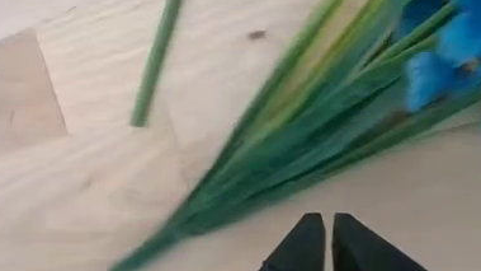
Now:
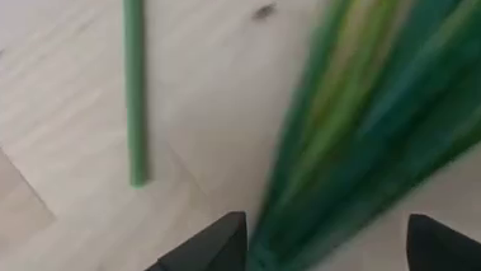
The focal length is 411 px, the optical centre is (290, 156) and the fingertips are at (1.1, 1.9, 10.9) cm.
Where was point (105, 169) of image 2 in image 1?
[115, 108]
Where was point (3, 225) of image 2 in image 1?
[28, 127]
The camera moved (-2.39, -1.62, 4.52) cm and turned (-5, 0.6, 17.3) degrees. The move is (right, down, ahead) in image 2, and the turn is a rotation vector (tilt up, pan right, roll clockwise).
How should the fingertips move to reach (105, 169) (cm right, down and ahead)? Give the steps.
Same point in image 1: (115, 108)
Lens distortion: small
With the camera's turn undone = (115, 108) rotated by (5, -0.6, -17.3) degrees = (97, 127)
Disparity in y = 127 - 169 = -42 px
Pixels from centre = 127 - 156 = -29 px
Depth = (focal length · move down - pixels from centre · move ahead) / disparity = (411 · (-1.62) - (-29) · 4.52) / (-42) = (-665.82 - (-131.08)) / (-42) = -534.74 / (-42) = 12.7 cm
Right of the camera = (x - centre x) · depth / focal length = (105 - 290) · 12.7 / 411 = -5.7 cm
Down from the camera = (y - centre y) · depth / focal length = (169 - 156) · 12.7 / 411 = 0.4 cm
From the fingertips = (right, down, depth) - fingertips = (-5.7, 0.4, 12.7) - (1.1, 1.9, 10.9) = (-6.8, -1.5, 1.8) cm
Between the fingers? no
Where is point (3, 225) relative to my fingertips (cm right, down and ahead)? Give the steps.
Same point in image 1: (28, 127)
Lens distortion: small
With the camera's turn undone = (28, 127) rotated by (5, -0.6, -17.3) degrees = (19, 172)
Disparity in y = 172 - 225 = -53 px
Pixels from centre = 172 - 156 = 16 px
Depth = (focal length · move down - pixels from centre · move ahead) / disparity = (411 · (-1.62) - 16 · 4.52) / (-53) = (-665.82 - 72.32) / (-53) = -738.14 / (-53) = 13.9 cm
Right of the camera = (x - centre x) · depth / focal length = (3 - 290) · 13.9 / 411 = -9.7 cm
Down from the camera = (y - centre y) · depth / focal length = (225 - 156) · 13.9 / 411 = 2.3 cm
From the fingertips = (right, down, depth) - fingertips = (-9.7, 2.3, 13.9) - (1.1, 1.9, 10.9) = (-10.8, 0.4, 3.0) cm
Between the fingers? no
